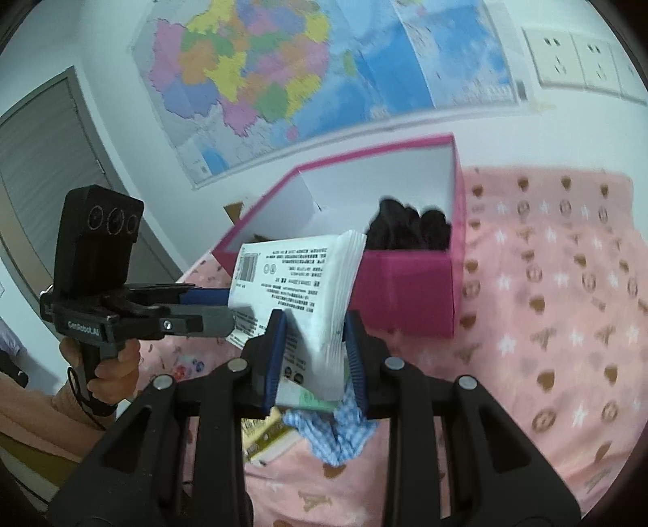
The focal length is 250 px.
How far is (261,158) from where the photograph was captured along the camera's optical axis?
54.0cm

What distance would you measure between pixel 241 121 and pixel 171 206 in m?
0.748

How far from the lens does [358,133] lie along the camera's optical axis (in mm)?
385

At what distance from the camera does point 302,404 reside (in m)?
0.175

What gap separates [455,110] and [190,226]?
107.8 centimetres

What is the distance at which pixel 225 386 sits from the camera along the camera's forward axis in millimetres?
66

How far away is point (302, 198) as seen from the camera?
0.465m

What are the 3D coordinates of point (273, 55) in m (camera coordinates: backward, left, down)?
(-0.342, 0.075, -0.361)

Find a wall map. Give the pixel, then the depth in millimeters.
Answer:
(263, 73), 378 millimeters

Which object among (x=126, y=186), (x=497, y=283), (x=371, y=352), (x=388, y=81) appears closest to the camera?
(x=371, y=352)

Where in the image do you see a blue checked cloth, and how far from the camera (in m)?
(336, 434), 0.159 m

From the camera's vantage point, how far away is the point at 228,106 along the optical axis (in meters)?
0.476

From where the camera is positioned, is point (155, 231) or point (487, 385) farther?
point (155, 231)

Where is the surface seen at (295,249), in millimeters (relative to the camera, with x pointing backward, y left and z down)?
(-132, 10, -3)

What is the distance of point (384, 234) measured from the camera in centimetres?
24.7

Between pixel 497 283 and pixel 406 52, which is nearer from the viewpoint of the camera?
pixel 497 283

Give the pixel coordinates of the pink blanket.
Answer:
(547, 324)

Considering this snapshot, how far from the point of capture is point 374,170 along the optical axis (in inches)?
14.89

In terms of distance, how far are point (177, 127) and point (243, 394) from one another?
806 mm

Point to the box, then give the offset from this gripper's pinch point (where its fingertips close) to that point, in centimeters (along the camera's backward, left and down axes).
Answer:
(405, 292), offset (-5.4, -6.9, -0.7)

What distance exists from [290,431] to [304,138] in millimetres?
464

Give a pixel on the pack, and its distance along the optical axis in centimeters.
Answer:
(308, 292), 11.6 centimeters
